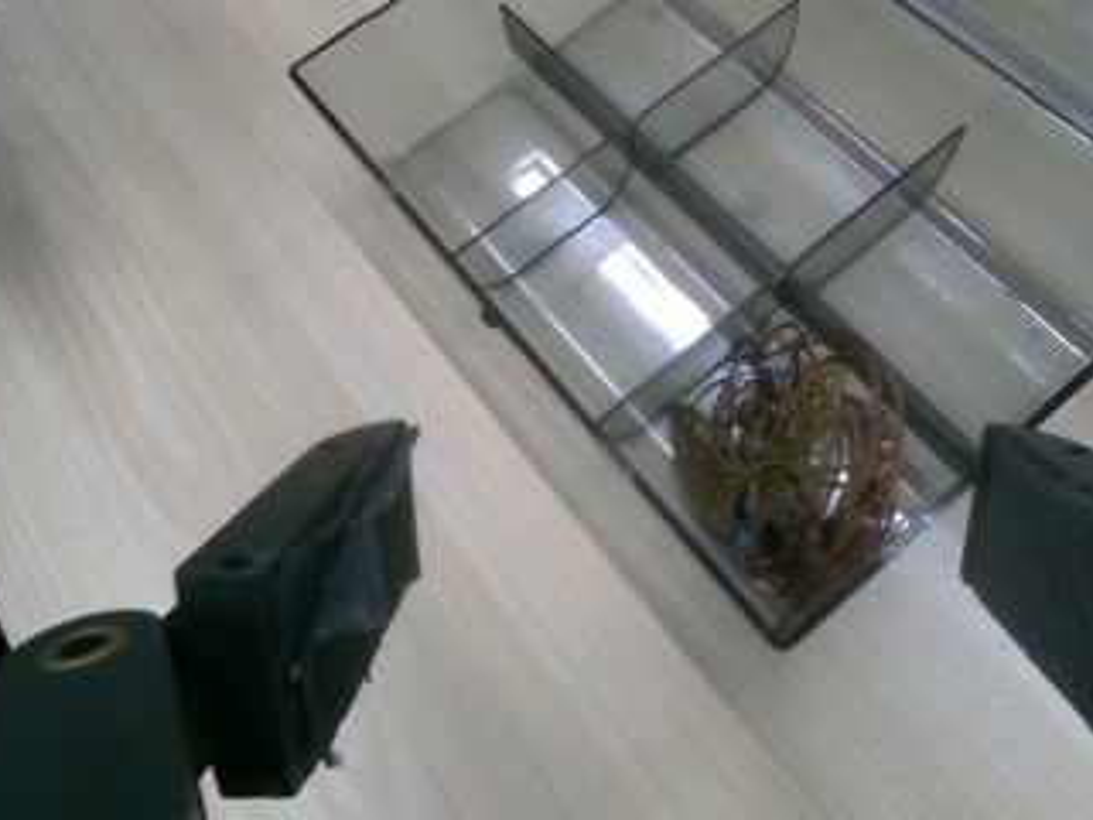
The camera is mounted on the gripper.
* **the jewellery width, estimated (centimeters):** 5.3
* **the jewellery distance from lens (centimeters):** 16.4
